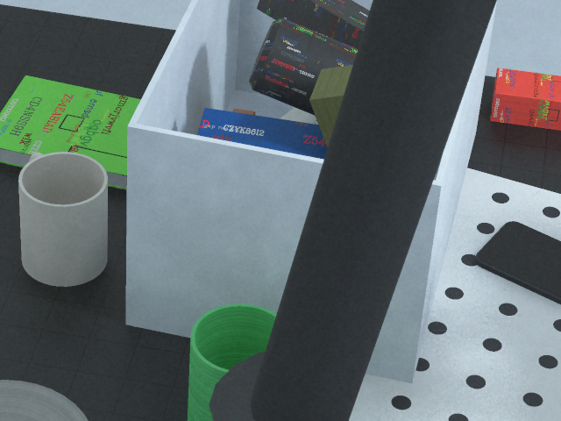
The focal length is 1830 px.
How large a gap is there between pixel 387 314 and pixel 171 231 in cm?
19.7

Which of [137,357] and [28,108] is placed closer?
[137,357]

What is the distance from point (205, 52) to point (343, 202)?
60.5 cm

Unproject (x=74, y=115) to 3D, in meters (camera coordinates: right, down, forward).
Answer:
(-0.206, -0.095, 1.840)

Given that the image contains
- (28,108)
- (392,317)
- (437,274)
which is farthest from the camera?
(28,108)

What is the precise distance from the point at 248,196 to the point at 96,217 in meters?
0.188

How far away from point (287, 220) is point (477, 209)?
33.1 centimetres

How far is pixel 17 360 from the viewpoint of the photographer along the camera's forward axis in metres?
1.591

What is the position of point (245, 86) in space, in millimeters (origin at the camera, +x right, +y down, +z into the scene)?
(-36, -129, 1911)

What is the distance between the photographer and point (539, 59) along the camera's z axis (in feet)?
10.483

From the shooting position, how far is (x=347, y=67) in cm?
156.9

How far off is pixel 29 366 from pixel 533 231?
503mm

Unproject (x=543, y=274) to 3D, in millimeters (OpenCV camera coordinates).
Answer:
(245, 59, 1709)

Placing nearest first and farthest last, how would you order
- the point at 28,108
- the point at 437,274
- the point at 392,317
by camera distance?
the point at 392,317, the point at 437,274, the point at 28,108

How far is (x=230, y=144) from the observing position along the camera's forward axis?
148.4 cm

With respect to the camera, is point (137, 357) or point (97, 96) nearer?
point (137, 357)

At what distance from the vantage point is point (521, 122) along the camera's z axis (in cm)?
190.0

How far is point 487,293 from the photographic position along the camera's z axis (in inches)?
66.75

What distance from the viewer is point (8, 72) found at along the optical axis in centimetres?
192.2

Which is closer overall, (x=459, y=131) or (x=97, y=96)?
(x=459, y=131)

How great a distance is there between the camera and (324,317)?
1195 millimetres

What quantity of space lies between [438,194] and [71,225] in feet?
1.152

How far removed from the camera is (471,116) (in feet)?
5.639
